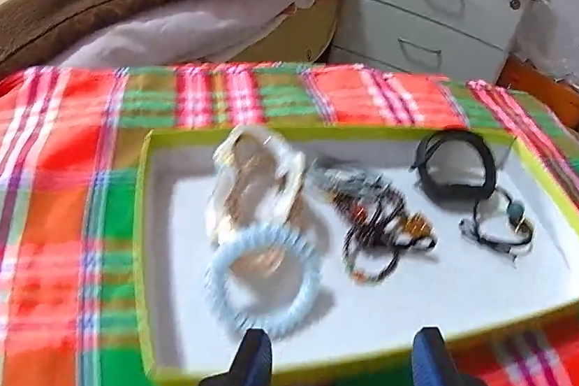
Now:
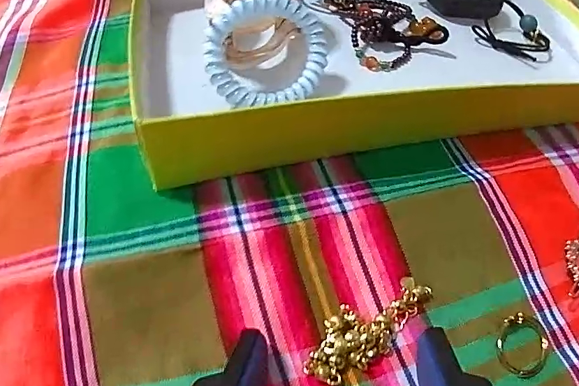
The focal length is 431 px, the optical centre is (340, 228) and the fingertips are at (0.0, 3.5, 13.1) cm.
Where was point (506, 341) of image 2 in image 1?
out of view
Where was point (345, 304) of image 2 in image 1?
out of view
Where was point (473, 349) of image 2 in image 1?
out of view
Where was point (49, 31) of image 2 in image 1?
[55, 175]
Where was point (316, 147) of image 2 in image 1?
[302, 383]
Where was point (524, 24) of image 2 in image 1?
[511, 210]
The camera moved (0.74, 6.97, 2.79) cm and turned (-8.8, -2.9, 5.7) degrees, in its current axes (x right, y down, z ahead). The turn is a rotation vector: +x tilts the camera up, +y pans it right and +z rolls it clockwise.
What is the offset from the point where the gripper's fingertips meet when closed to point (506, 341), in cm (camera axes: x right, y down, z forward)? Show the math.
Match in image 1: out of view, so can't triangulate
Depth ~ 13.7 cm
Right of the camera ~ 5.7 cm
Down from the camera ~ 3.9 cm
Offset = (right, down, depth) - fingertips = (5.7, 3.9, 13.7) - (0.0, 3.5, 13.1) = (5.7, 0.4, 0.6) cm
Would closing now pinch that exact spot? no
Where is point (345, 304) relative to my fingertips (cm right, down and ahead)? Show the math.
Match in image 1: out of view, so can't triangulate
Depth ~ 13.7 cm
Right of the camera = (x - centre x) * depth / focal length = (345 - 340) * 13.7 / 431 = 0.2 cm
Down from the camera = (y - centre y) * depth / focal length = (304 - 228) * 13.7 / 431 = 2.4 cm
Offset = (right, down, depth) - fingertips = (0.2, 2.4, 13.7) - (0.0, 3.5, 13.1) = (0.2, -1.1, 0.6) cm
Would closing now pinch that exact spot? maybe
